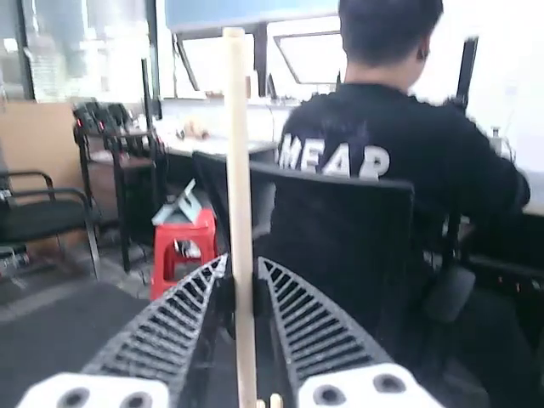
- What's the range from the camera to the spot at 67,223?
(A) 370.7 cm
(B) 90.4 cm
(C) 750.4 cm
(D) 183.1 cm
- D
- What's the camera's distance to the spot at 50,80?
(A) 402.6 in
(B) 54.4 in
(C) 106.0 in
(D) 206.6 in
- C
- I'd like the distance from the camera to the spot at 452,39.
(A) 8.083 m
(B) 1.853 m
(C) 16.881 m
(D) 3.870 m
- B
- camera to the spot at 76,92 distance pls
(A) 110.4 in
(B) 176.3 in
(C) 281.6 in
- A
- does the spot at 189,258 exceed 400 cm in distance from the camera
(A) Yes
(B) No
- B
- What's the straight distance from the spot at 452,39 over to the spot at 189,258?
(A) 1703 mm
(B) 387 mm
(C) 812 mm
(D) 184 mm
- A
